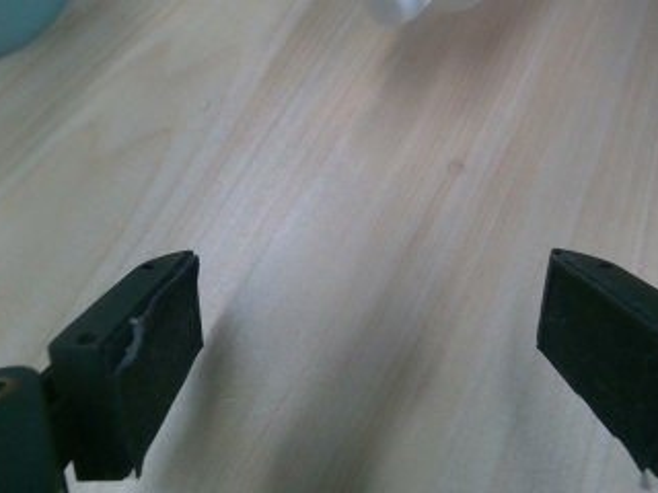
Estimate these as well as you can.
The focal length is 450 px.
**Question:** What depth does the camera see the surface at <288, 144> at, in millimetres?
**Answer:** 146 millimetres.

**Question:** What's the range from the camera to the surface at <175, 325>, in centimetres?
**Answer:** 8.4 centimetres.

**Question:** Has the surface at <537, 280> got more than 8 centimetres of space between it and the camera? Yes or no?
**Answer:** Yes.

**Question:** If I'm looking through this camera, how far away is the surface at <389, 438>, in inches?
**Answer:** 4.6 inches.

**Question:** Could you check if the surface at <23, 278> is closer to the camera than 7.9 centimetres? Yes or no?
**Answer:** No.

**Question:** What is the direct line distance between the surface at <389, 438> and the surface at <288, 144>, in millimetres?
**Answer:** 93 millimetres.

